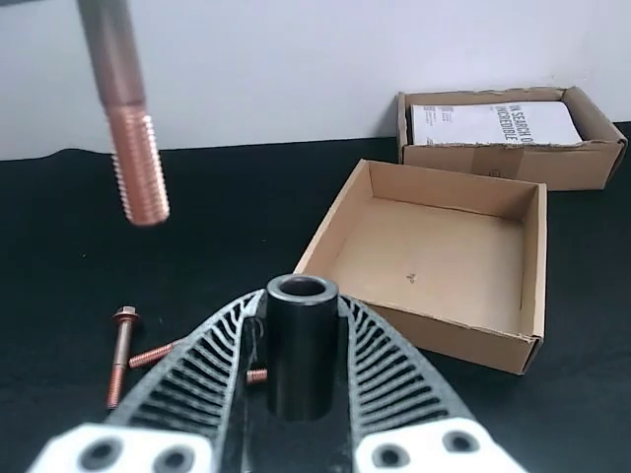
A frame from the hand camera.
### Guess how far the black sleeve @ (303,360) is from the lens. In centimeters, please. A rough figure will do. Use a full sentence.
In this image, the depth of the black sleeve @ (303,360) is roughly 12 cm.

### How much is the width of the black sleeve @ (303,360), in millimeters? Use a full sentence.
The black sleeve @ (303,360) has a width of 19 mm.

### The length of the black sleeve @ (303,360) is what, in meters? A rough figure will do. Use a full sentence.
The real-world length of the black sleeve @ (303,360) comes to approximately 0.04 m.

